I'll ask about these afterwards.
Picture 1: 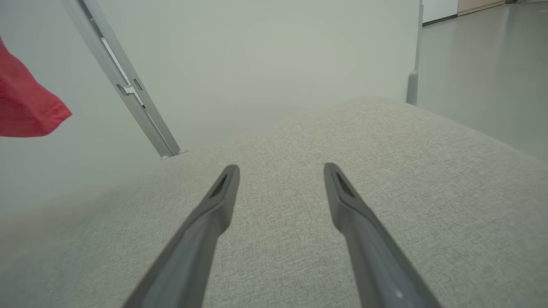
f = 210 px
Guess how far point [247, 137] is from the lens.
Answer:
407 millimetres
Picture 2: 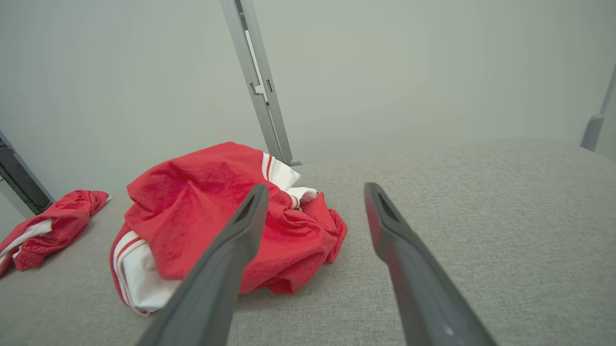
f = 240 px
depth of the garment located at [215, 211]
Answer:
213 millimetres
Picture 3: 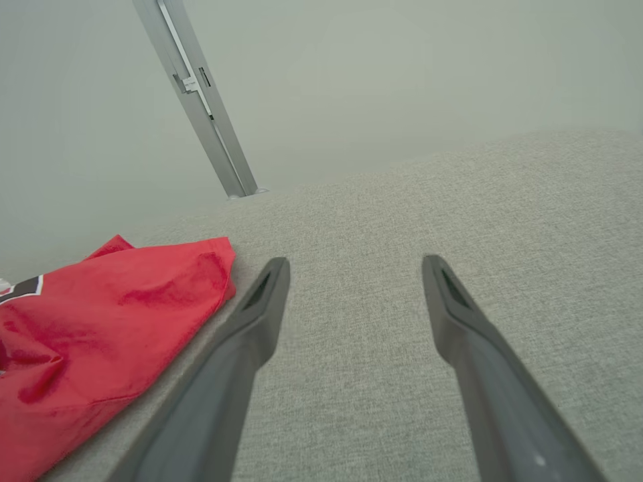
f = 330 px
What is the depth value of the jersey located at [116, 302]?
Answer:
245 millimetres
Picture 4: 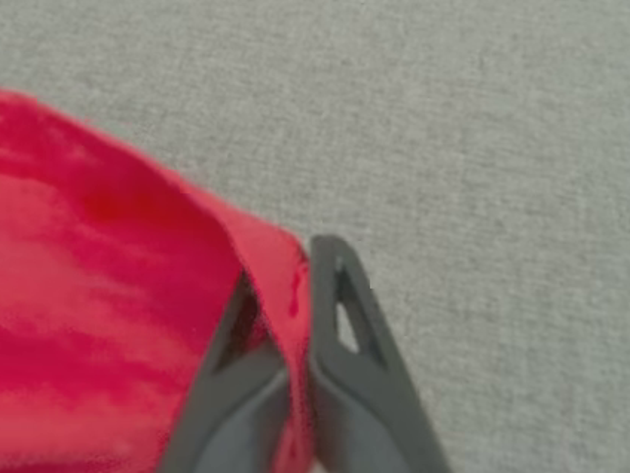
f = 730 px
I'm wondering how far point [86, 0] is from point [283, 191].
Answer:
110 millimetres
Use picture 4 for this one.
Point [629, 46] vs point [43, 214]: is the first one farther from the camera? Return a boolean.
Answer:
true
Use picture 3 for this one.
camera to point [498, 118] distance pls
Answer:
683 millimetres
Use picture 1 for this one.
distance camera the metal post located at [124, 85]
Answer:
617 millimetres
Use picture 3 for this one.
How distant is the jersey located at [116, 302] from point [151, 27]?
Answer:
567 millimetres
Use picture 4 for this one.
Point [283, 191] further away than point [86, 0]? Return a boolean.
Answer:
false
